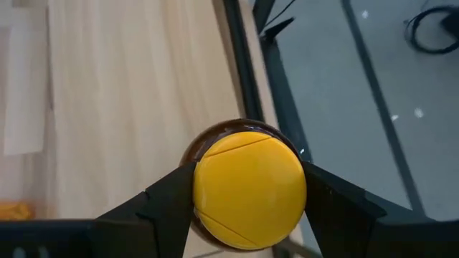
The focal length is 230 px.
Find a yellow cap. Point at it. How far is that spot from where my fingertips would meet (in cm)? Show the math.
Where the fingertips would meet: at (250, 170), depth: about 10.9 cm
Yellow cap: at (248, 188), depth: about 9.2 cm
Forward = object depth - fingertip depth = 9.2 - 10.9 = -1.7 cm
Right of the fingertips: about -0.2 cm
Down from the fingertips: about 0.4 cm
Straight-line distance = sqrt(forward^2 + right^2 + down^2) = sqrt((-1.7)^2 + (-0.2)^2 + 0.4^2) = 1.8 cm
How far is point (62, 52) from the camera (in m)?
0.266
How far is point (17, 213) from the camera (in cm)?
24.2
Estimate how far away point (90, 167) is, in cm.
23.8
